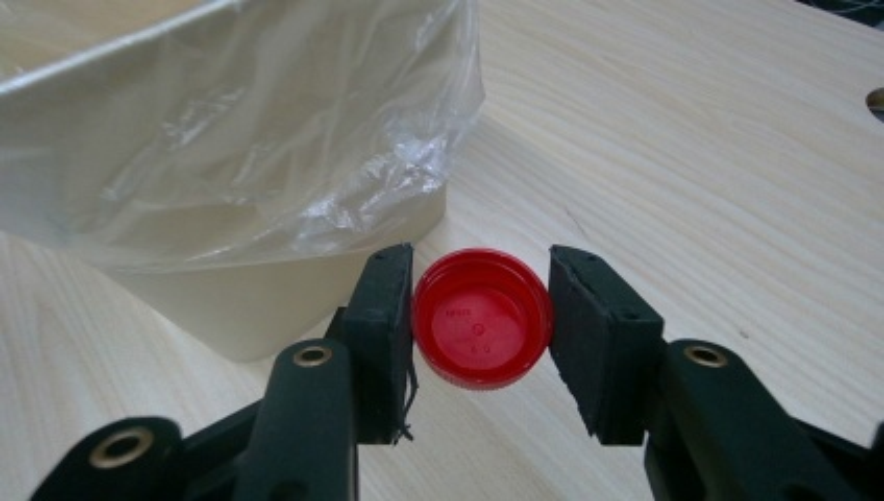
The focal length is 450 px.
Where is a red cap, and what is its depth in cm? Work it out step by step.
Position in the image: (480, 307)
Edges: (482, 249), (482, 389)
Span in the image = 389 − 249 = 140 px
True span ≈ 2.9 cm
Depth = focal length × true span / span in the image = 450 × 2.9 / 140 = 9.3 cm
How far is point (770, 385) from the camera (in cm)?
18.9
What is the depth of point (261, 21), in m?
0.101
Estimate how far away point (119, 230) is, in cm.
10.9
